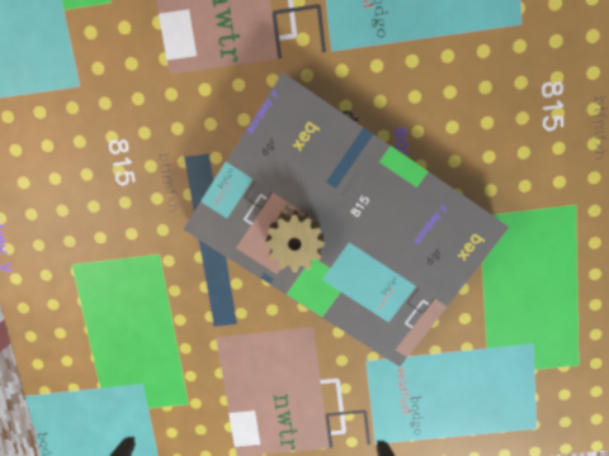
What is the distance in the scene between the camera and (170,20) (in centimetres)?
36.5

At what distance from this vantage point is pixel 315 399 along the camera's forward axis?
1.403 ft

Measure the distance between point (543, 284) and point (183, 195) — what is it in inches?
10.40

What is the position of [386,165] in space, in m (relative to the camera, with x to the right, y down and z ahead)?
(0.053, -0.041, 0.365)

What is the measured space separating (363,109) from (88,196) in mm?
202

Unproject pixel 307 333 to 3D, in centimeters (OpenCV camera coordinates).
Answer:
(0.2, 7.9, 41.5)

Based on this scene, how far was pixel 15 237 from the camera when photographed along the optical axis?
0.401m

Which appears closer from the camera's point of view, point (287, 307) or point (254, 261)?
point (254, 261)

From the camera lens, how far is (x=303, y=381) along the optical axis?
424mm

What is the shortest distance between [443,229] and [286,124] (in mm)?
125

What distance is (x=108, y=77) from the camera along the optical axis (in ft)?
1.228

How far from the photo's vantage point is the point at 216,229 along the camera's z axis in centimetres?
37.6

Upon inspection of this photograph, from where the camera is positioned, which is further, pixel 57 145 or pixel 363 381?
pixel 363 381

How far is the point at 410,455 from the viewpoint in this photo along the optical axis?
0.437 metres

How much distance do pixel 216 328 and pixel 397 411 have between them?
0.152 meters

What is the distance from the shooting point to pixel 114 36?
36.8 cm
